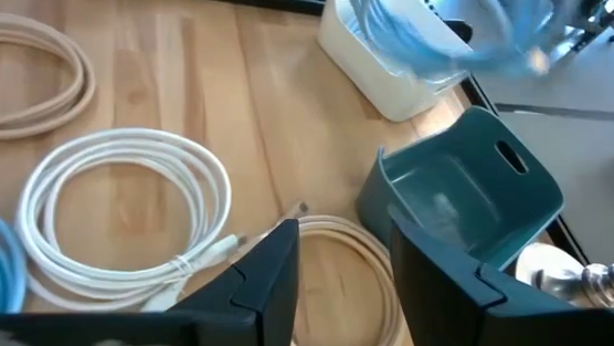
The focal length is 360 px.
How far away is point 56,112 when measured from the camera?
1.076 ft

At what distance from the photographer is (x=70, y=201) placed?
0.952 ft

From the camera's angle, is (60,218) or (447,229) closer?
(60,218)

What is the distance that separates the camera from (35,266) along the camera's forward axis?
0.257 m

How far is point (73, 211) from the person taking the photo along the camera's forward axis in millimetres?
286

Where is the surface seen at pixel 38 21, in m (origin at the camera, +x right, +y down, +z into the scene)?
(-0.275, -0.155, 0.377)

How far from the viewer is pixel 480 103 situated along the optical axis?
1.776 ft

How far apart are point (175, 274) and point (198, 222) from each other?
0.054 meters

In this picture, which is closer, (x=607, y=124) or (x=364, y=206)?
(x=364, y=206)

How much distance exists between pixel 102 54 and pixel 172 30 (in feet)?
0.290

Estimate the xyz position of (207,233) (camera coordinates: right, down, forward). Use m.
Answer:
(-0.084, 0.051, 0.306)

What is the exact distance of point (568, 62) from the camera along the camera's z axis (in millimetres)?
2915

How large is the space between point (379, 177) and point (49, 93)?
0.312 m

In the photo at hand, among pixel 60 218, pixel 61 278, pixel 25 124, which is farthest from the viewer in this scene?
pixel 25 124

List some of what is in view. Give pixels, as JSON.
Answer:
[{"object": "beige cable", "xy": [348, 295]}]

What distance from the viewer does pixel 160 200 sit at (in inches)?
12.37

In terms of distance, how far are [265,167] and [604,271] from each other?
331 millimetres

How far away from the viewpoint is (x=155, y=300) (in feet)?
0.855
